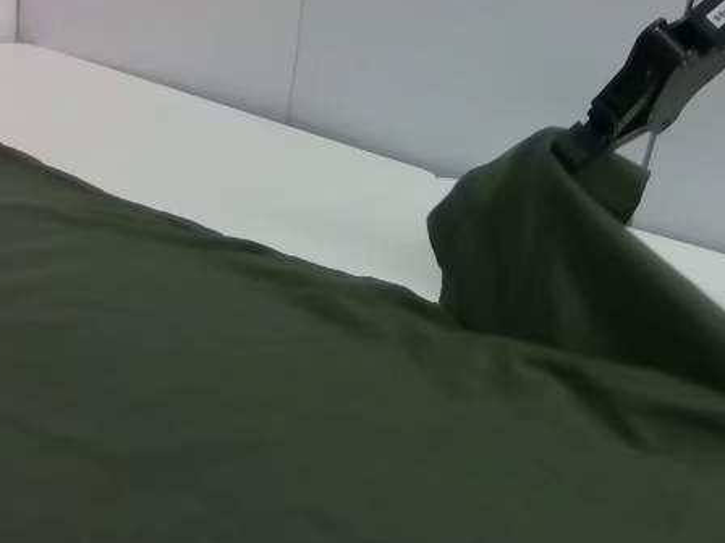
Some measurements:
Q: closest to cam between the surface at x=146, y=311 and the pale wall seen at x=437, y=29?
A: the surface at x=146, y=311
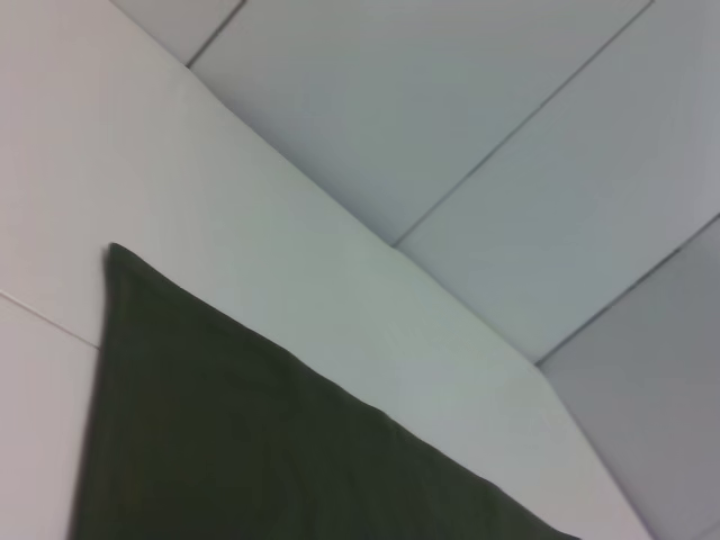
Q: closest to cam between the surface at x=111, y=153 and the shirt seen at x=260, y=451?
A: the shirt seen at x=260, y=451
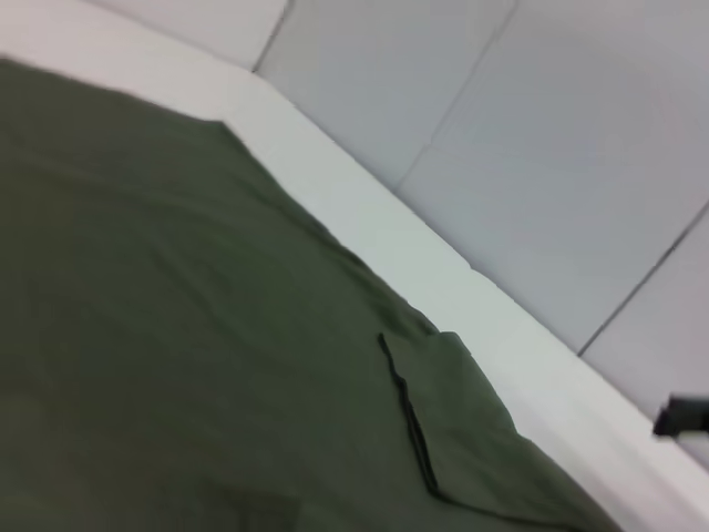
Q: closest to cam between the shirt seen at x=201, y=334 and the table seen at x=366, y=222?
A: the shirt
